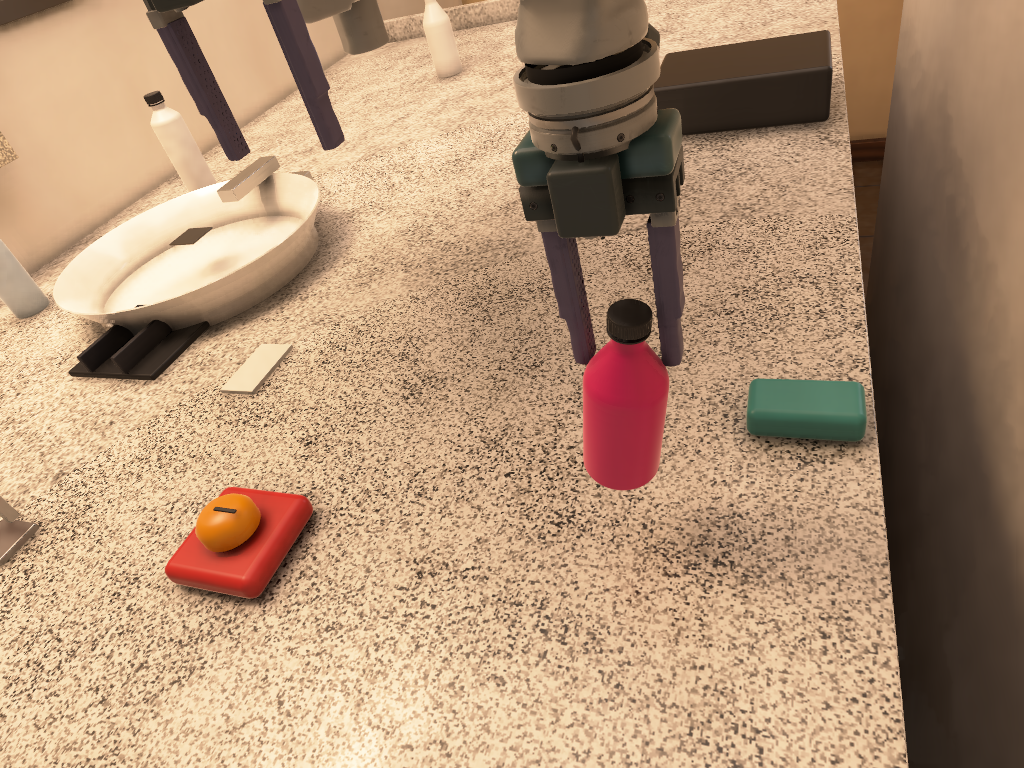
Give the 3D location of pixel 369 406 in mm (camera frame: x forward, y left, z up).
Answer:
(724, 154, -24)

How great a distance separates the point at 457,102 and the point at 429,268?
72.4 centimetres

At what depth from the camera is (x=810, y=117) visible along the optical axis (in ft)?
3.255

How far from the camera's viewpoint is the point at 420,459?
2.109 ft

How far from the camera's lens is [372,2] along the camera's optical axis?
0.610 m

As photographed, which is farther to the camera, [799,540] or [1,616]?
[1,616]

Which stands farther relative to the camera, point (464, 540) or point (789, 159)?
point (789, 159)

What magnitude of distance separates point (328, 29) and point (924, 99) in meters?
1.677

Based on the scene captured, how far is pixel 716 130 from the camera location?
3.433 feet

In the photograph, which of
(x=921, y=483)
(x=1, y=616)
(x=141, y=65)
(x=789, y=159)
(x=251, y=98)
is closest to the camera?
(x=1, y=616)

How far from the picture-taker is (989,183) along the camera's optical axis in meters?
0.724

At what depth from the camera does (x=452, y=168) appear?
1194 mm

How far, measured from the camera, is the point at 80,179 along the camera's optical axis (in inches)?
53.42

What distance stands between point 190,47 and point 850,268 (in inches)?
25.46

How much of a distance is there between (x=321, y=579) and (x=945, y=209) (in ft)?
3.065

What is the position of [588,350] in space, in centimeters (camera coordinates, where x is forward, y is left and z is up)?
(43.0, -4.9, 2.1)

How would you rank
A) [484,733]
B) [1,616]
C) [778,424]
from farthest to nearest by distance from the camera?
[1,616], [778,424], [484,733]

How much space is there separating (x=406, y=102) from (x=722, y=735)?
1512 millimetres

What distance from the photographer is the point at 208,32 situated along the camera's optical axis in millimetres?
1637

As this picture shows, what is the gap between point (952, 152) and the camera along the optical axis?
0.899 m

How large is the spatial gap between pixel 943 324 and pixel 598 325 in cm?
52.0

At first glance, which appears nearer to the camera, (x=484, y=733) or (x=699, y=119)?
(x=484, y=733)

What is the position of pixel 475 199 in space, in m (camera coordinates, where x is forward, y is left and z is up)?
(1.071, 0.058, 0.294)
